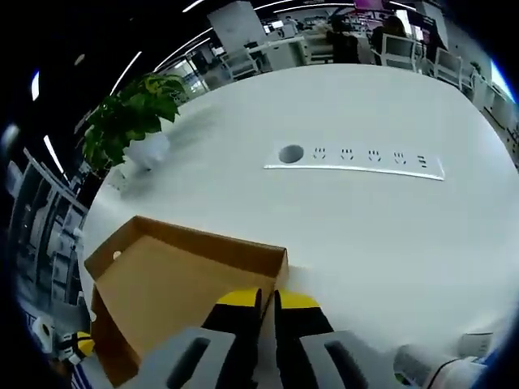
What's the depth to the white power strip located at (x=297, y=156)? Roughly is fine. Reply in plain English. Close to 10 inches.
